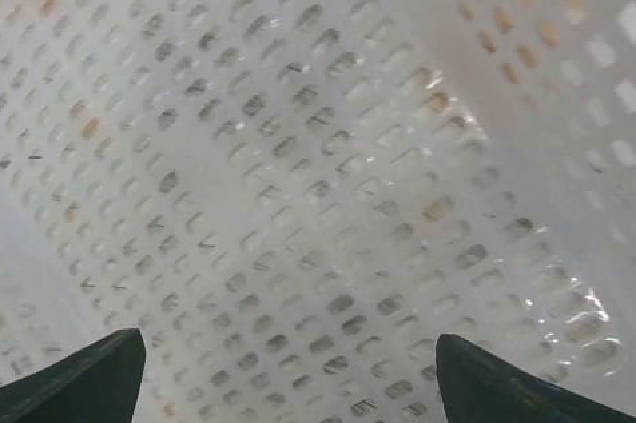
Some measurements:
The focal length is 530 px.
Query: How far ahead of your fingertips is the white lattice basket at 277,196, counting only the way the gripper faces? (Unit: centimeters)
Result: Approximately 6.9 centimeters
